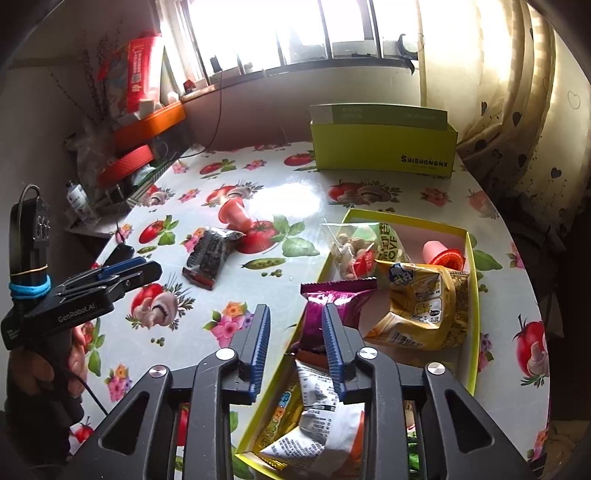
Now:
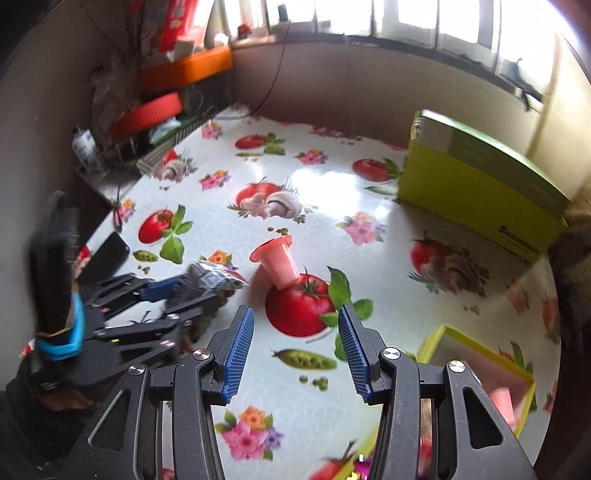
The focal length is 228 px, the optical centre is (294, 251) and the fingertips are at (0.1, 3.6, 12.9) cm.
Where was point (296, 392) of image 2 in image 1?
[260, 283]
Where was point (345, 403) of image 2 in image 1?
[297, 280]
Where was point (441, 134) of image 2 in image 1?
[325, 112]
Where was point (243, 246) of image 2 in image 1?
[214, 220]
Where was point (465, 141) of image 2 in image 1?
[343, 109]
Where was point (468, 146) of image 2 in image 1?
[346, 111]
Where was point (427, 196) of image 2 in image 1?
[337, 159]
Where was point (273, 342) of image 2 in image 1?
[241, 260]
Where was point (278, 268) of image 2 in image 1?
[237, 216]
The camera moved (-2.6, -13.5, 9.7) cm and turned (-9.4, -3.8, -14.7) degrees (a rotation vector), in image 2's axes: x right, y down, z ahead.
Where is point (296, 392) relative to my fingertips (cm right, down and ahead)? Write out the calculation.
Match in image 1: (260, 283)
Lens distortion: too large to triangulate
Depth by eye ≈ 16.6 cm
Right of the camera ≈ 0.1 cm
Down from the camera ≈ 12.0 cm
Offset = (right, down, depth) - fingertips = (0.1, 12.0, 16.6) - (0.1, 3.6, 12.9) = (0.0, 8.4, 3.7) cm
Between the fingers? no
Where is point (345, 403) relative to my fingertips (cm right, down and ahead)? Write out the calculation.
Match in image 1: (297, 280)
Lens distortion: too large to triangulate
Depth by eye ≈ 15.7 cm
Right of the camera ≈ 4.3 cm
Down from the camera ≈ 12.8 cm
Offset = (right, down, depth) - fingertips = (4.3, 12.8, 15.7) - (0.1, 3.6, 12.9) = (4.2, 9.2, 2.8) cm
Between the fingers? no
